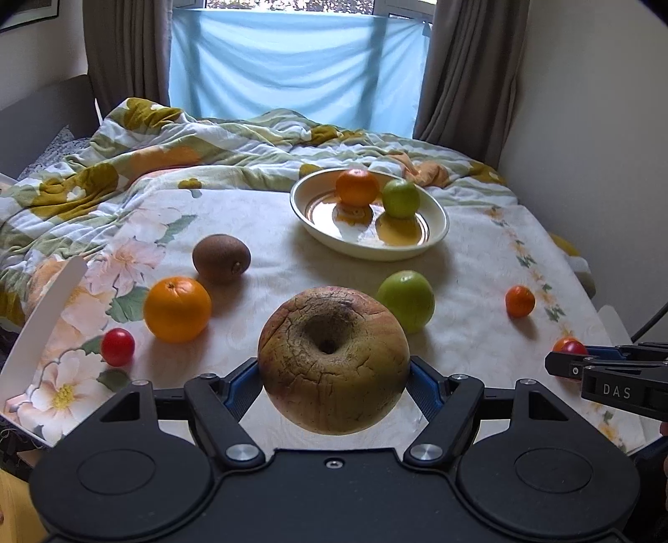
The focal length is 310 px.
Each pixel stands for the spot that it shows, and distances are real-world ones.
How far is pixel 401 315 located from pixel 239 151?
2.836 ft

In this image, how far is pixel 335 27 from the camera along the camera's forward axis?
1075 mm

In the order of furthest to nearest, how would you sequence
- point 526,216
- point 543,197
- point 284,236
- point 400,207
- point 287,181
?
1. point 543,197
2. point 287,181
3. point 526,216
4. point 400,207
5. point 284,236

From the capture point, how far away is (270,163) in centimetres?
84.2

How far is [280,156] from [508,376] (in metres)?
0.827

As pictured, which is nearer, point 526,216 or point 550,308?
point 550,308

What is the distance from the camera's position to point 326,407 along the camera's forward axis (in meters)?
0.111

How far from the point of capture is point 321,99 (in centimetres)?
134.2

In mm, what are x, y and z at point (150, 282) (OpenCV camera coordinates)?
(-190, -10, 281)

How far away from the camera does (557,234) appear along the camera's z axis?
0.903m

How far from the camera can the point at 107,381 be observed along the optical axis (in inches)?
7.88

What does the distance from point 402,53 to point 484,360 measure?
154.3 cm

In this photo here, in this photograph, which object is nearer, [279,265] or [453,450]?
[453,450]

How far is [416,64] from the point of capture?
3.976 ft

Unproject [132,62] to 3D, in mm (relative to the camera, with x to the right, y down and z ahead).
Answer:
(-944, -1073, 915)

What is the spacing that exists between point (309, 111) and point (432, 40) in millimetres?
713

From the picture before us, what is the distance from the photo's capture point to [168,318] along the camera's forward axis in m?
0.212

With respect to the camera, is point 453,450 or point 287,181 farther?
point 287,181

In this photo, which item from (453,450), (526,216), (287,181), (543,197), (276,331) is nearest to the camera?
(453,450)

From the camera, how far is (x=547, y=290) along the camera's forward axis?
345 mm

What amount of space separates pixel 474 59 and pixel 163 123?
133.0cm

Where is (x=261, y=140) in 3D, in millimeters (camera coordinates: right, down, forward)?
(-240, -496, 915)

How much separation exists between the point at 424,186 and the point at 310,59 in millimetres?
922
